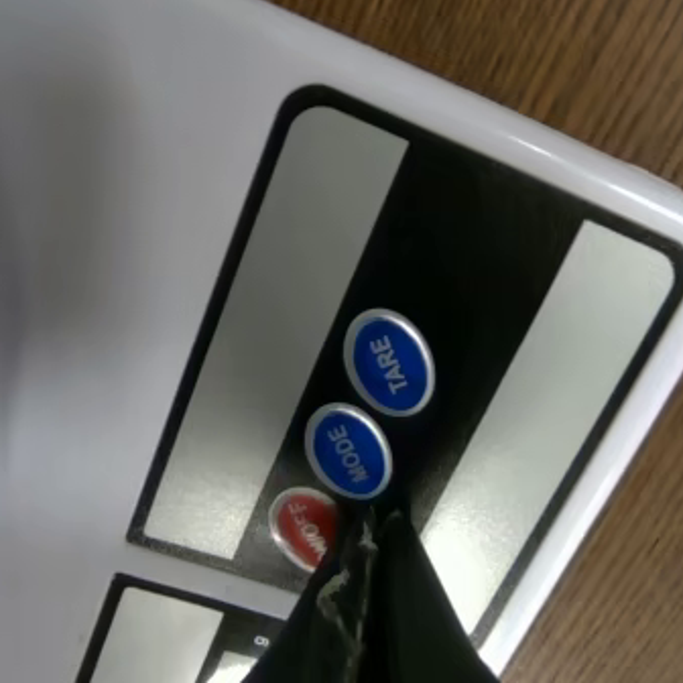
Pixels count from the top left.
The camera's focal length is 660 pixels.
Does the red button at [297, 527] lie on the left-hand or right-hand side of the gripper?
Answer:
Left, judging by the image.
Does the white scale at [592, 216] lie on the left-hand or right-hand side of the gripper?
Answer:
Right, judging by the image.
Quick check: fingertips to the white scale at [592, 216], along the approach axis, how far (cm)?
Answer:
I'd say 0.8 centimetres.
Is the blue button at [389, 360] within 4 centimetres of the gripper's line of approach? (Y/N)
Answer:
Y
